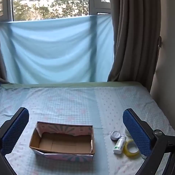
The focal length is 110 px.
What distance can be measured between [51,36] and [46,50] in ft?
0.527

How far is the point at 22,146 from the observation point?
20.10 inches

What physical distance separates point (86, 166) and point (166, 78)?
3.153ft

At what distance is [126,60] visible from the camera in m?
0.957

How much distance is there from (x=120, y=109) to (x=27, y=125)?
663 millimetres

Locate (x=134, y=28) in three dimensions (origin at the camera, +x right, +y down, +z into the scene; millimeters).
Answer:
(409, -482, 794)

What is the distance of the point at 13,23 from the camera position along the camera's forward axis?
0.849 meters

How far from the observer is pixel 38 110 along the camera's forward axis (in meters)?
0.759

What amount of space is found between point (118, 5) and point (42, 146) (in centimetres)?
115.7

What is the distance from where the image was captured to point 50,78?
1254 mm

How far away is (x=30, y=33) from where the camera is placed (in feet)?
3.107

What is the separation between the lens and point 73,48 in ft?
3.569

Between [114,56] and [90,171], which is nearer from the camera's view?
[90,171]

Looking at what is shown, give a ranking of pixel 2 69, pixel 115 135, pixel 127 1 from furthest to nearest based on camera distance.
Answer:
pixel 2 69 > pixel 127 1 > pixel 115 135

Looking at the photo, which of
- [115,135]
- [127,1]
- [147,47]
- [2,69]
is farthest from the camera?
[2,69]

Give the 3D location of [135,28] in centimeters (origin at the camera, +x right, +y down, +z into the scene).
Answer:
(42.5, -48.8, 80.2)

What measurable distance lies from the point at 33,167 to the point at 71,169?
0.634 ft

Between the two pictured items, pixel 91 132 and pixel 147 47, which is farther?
pixel 147 47

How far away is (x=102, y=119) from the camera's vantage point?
725 millimetres

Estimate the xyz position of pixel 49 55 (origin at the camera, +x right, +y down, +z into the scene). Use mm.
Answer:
(-404, -343, 1101)

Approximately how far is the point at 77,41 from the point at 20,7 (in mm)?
761

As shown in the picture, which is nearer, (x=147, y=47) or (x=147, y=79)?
(x=147, y=47)

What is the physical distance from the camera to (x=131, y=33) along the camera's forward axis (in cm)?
80.6
